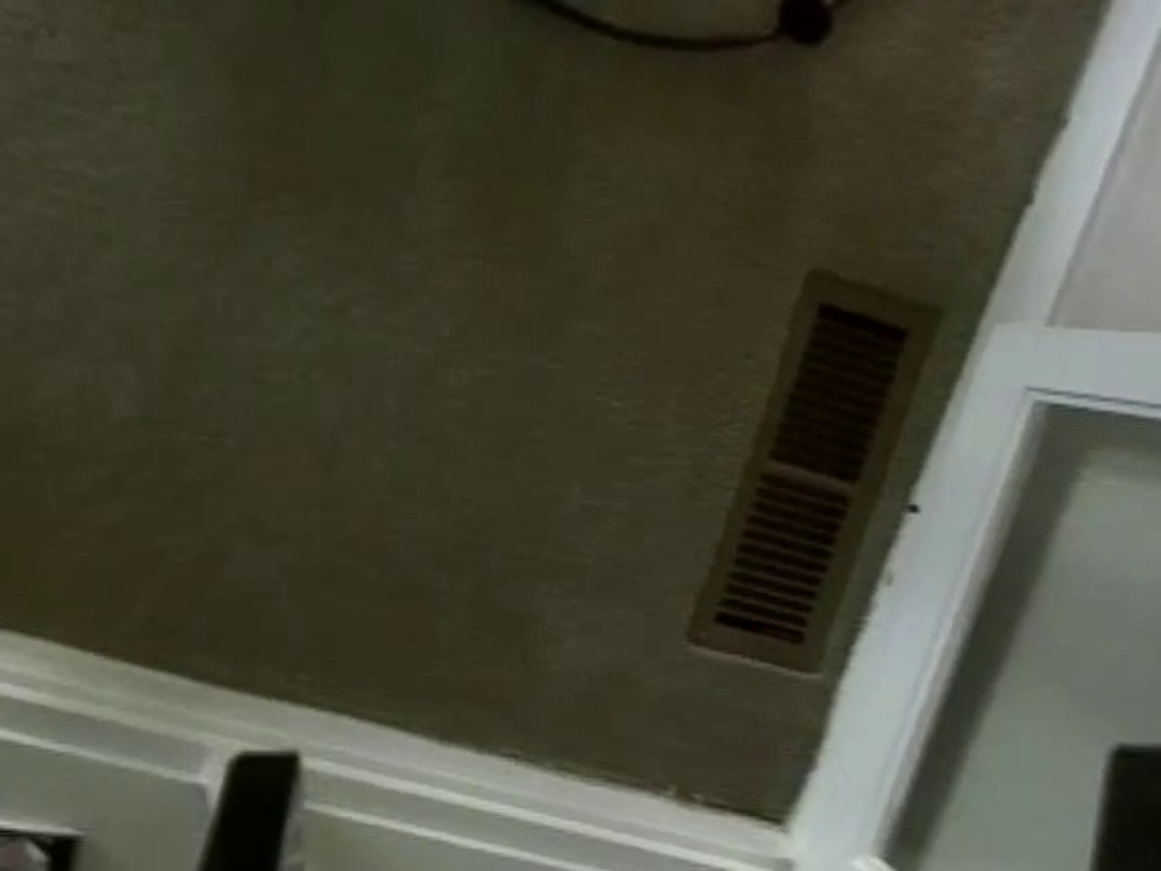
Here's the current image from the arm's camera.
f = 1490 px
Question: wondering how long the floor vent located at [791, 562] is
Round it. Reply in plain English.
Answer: Judging from the image, the floor vent located at [791, 562] is about 0.33 m long.

